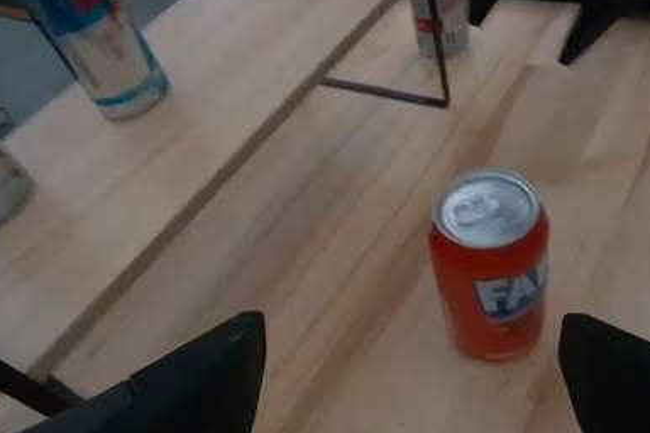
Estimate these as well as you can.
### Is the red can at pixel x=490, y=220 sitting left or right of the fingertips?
With the gripper as reference, the red can sits to the right.

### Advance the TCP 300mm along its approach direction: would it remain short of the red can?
no

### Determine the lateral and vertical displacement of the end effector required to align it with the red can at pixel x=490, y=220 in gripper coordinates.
To line the gripper up with the red can at pixel x=490, y=220 in its own frame, it should move 52mm right and 28mm down.

